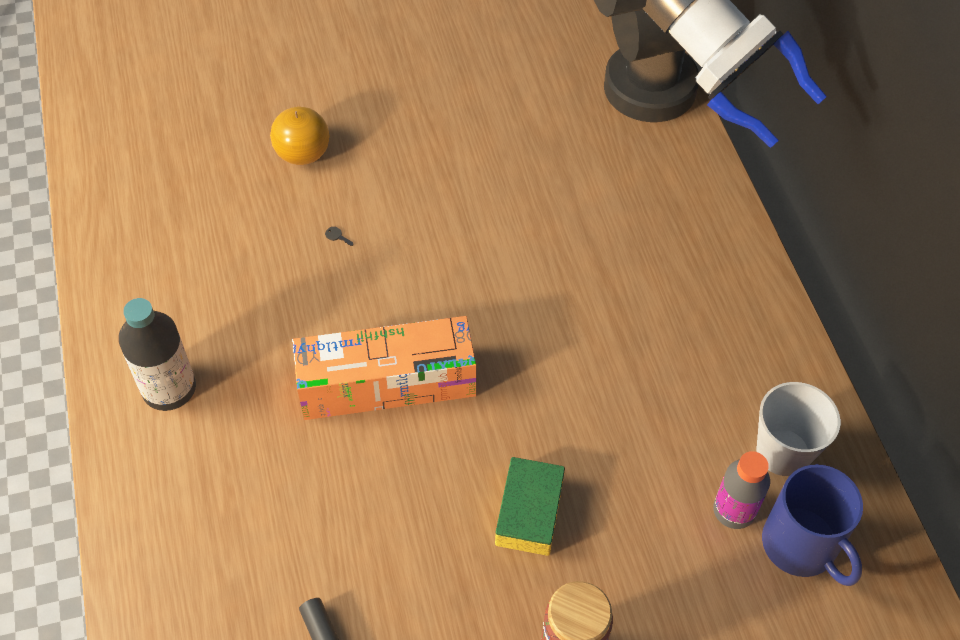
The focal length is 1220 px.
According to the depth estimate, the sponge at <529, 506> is 131 centimeters from the camera.
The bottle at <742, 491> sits 127 centimeters from the camera.
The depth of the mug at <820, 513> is 134 centimeters.
